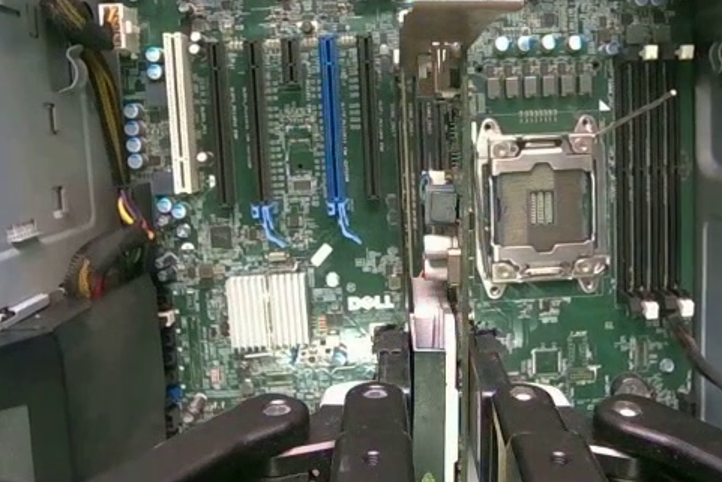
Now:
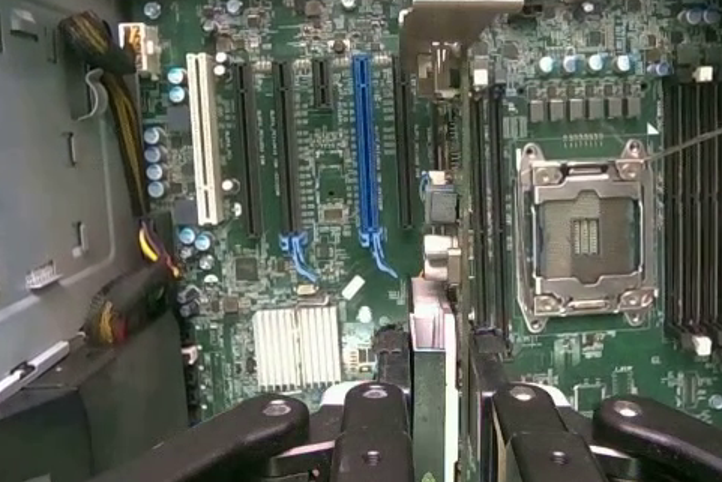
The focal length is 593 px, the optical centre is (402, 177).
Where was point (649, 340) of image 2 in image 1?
[602, 306]
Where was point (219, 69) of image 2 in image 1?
[194, 48]
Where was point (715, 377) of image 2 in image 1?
[665, 342]
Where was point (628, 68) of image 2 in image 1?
[579, 47]
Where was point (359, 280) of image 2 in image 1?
[327, 247]
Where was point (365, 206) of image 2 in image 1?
[332, 177]
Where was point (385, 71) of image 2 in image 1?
[350, 50]
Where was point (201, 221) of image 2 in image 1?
[177, 191]
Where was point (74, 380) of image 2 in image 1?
[51, 324]
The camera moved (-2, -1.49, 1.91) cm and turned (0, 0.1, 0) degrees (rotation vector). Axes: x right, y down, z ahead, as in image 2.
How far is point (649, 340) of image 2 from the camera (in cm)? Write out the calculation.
In image 1: (602, 306)
Lens distortion: small
Without the rotation = (602, 306) rotated by (0, -0.1, 0) degrees = (601, 306)
Disparity in x = 601 - 649 = -48 px
Pixels from centre = 601 - 402 = 199 px
Depth = (focal length * move right - pixels from centre * move ahead) / disparity = (593 * (-2) - 199 * 1.91) / (-48) = (-1186 - 380.09) / (-48) = -1566.09 / (-48) = 32.6 cm
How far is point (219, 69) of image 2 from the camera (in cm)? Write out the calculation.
In image 1: (194, 48)
Lens distortion: small
Without the rotation = (194, 48) rotated by (0, -0.1, 0) degrees = (193, 48)
Disparity in x = 193 - 219 = -26 px
Pixels from centre = 193 - 402 = -209 px
Depth = (focal length * move right - pixels from centre * move ahead) / disparity = (593 * (-2) - (-209) * 1.91) / (-26) = (-1186 - (-399.19)) / (-26) = -786.81 / (-26) = 30.3 cm
